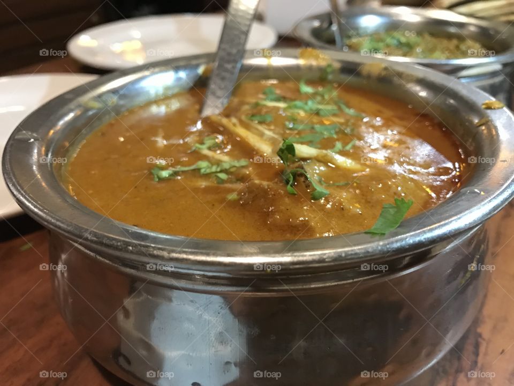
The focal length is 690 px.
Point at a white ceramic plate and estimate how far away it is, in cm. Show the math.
Position in the image: (157, 39)
Edges: (67, 47), (273, 30)
Size in the image = √((273 - 67)² + (47 - 30)²) = 207 px
Real size ≈ 17.5 cm
Distance from the camera = focal length × real size / size in the image = 690 × 17.5 / 207 = 58.3 cm
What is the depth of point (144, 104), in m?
0.379
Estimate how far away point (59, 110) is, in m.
0.327
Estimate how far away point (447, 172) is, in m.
0.315
